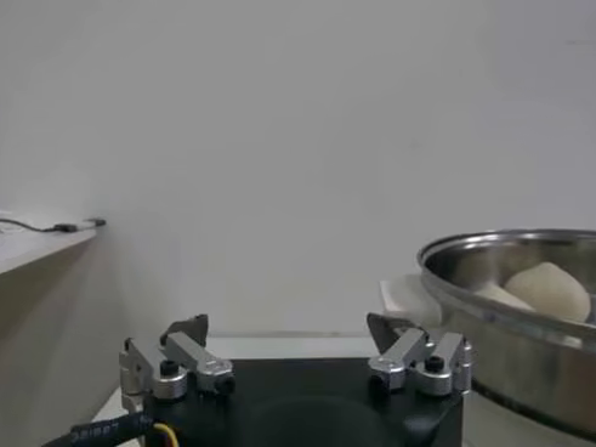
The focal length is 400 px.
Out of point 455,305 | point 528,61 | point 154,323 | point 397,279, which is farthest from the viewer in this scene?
point 154,323

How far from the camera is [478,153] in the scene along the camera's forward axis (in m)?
0.65

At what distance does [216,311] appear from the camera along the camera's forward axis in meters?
0.72

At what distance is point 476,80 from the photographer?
2.084 feet

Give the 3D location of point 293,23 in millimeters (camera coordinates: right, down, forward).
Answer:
(-9, -315, 632)

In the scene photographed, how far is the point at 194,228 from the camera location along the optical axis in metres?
0.69

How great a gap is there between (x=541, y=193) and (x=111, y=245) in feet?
2.42

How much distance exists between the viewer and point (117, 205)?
27.33 inches

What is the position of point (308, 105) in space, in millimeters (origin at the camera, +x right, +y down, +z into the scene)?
(16, -192, 652)

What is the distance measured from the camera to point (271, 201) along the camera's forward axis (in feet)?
2.23

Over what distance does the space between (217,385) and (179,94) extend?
0.60 meters

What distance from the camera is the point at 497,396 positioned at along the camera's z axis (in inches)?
11.09

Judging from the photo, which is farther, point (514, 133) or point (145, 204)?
point (145, 204)

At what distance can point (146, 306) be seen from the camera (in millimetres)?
722

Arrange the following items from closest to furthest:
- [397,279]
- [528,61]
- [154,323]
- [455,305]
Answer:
1. [455,305]
2. [397,279]
3. [528,61]
4. [154,323]

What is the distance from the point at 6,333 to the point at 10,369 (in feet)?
0.26

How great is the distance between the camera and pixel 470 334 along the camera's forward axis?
0.968 ft

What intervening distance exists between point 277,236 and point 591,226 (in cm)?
50.4

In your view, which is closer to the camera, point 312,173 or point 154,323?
point 312,173

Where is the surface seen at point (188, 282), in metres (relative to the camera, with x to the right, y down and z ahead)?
(-0.199, 0.107, 0.710)

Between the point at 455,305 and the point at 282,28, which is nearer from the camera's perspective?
the point at 455,305

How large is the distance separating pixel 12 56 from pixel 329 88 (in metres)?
0.56

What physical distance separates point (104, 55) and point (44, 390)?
2.161ft
